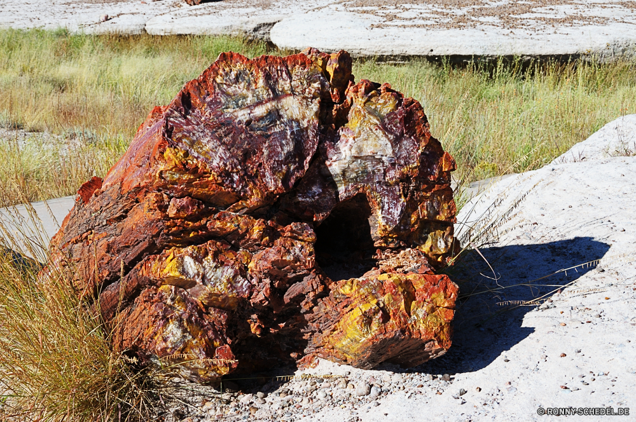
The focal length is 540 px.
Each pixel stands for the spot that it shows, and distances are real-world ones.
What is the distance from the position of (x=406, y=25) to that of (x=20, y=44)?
695cm

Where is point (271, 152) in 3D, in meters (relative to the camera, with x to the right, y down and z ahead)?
(-0.17, -0.22, 2.05)

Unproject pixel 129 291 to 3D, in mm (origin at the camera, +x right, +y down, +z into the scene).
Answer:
(-770, 329, 2221)

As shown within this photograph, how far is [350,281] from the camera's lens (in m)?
2.12

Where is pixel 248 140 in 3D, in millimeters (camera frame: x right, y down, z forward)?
(-259, -264, 2043)

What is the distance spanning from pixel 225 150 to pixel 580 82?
6.31m

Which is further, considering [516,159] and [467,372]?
[516,159]

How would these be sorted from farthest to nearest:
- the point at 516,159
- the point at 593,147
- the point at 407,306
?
the point at 516,159
the point at 593,147
the point at 407,306

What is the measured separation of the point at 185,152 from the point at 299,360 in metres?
1.00

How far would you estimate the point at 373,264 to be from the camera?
235 cm

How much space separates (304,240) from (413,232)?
492 mm

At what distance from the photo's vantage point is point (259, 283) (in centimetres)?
210

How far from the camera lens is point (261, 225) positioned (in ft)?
6.76

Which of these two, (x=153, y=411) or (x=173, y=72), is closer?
(x=153, y=411)

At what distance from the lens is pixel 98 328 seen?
222 centimetres

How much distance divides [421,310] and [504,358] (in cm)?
44

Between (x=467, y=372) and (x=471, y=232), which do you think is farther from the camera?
(x=471, y=232)

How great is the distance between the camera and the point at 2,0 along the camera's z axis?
13039mm

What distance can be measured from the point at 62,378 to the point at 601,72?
26.7 ft

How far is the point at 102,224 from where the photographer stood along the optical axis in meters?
2.21

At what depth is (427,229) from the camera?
2.30m

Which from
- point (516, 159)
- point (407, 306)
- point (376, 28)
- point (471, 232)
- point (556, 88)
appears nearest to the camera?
point (407, 306)

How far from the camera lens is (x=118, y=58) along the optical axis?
9.41 meters
